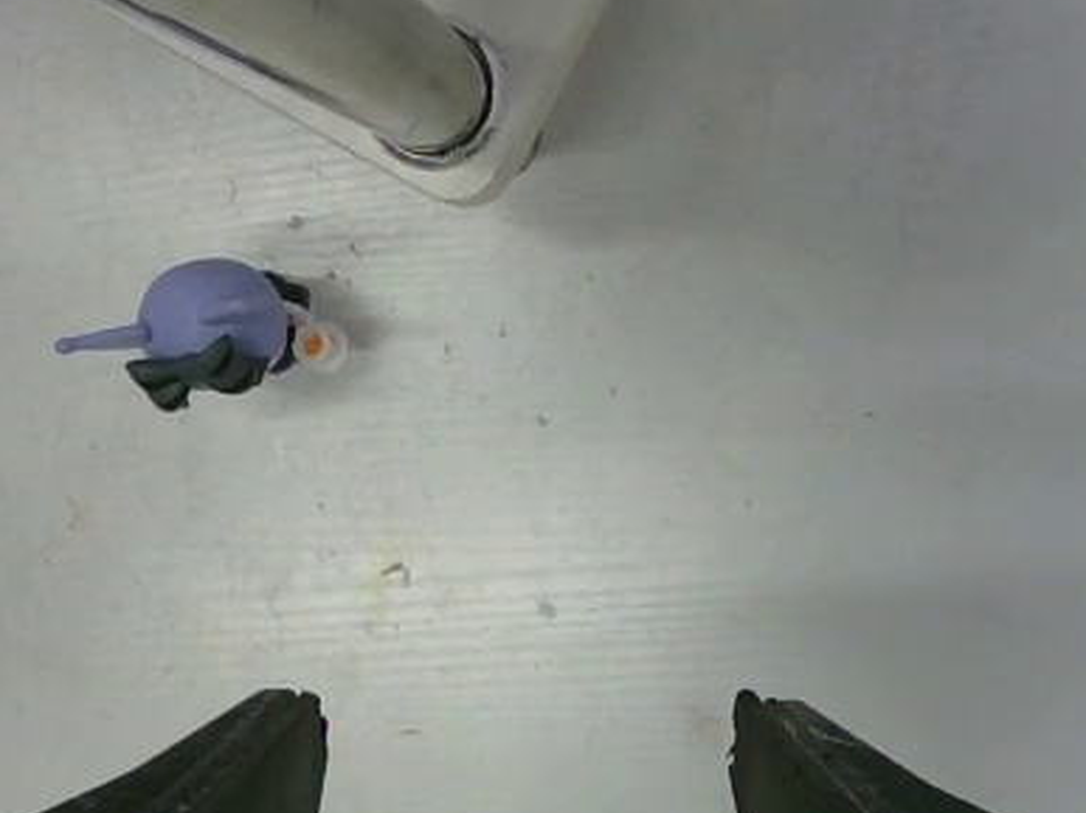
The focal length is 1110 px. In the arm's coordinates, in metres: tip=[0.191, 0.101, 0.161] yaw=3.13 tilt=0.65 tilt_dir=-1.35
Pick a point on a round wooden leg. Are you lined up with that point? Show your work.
Round wooden leg: at (296, 12)
Spot straight below the gripper: (615, 447)
Offset right in the image ≈ -0.027 m
Offset up in the image ≈ 0.082 m
Image right, in the arm's axes = (cos(yaw), sin(yaw)) = (cos(3.13), sin(3.13)) = (-1.000, 0.012)
Image up, in the arm's axes = (-sin(yaw), cos(yaw)) = (-0.012, -1.000)
Move = offset right · image right + offset up · image up = -0.027 · (-1.000, 0.012) + 0.082 · (-0.012, -1.000) = (0.026, -0.082) m
Goal = tip + move = (0.191, 0.101) + (0.026, -0.082) = (0.217, 0.019) m
Length of the move = √(0.026² + (-0.082)²) = 0.086 m
Lined up (within 0.02 m)? 0.086 ≥ 0.02, so no
